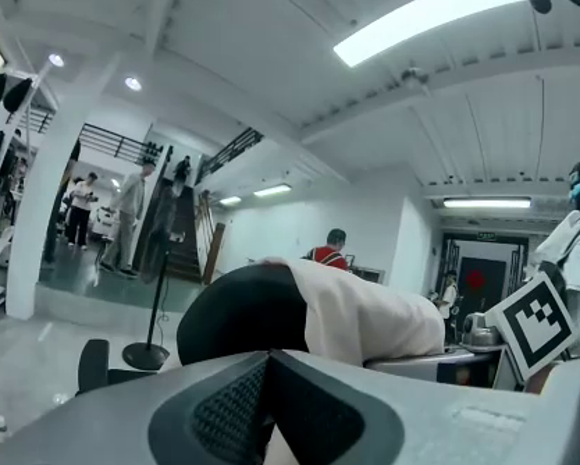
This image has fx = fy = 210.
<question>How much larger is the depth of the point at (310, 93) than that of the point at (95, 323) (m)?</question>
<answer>0.61</answer>
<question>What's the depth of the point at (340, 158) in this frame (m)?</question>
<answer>3.21</answer>
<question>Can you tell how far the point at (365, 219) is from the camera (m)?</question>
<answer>3.13</answer>
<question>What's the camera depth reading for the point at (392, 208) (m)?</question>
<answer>2.86</answer>
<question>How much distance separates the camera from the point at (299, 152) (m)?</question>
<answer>2.88</answer>
